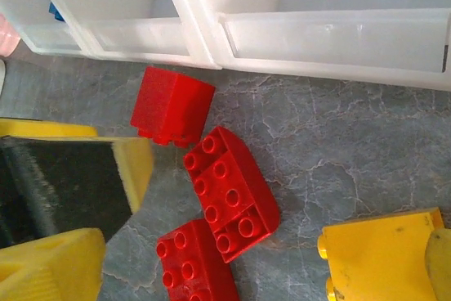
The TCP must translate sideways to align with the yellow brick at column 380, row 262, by 39 millimetres right.
